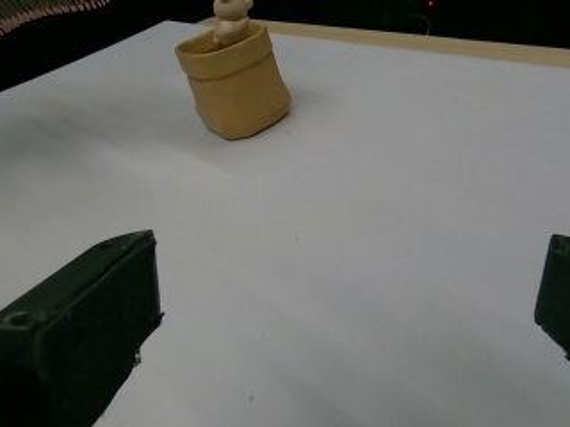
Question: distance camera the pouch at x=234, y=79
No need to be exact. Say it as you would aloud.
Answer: three hundred six millimetres

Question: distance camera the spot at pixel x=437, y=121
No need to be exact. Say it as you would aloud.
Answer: three hundred four millimetres

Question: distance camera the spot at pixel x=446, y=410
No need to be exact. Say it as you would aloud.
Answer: one hundred fifty-two millimetres

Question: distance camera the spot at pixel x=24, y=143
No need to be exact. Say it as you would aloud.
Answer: four hundred twenty-six millimetres

